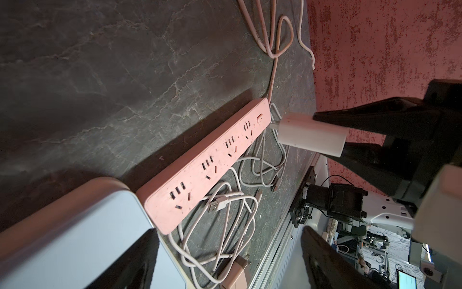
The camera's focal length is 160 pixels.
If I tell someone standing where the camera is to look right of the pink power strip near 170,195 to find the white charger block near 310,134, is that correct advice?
Yes.

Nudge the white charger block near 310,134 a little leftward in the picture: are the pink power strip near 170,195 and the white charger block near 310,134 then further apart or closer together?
Closer together.

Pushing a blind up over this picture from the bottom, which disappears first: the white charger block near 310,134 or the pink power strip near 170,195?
The pink power strip.

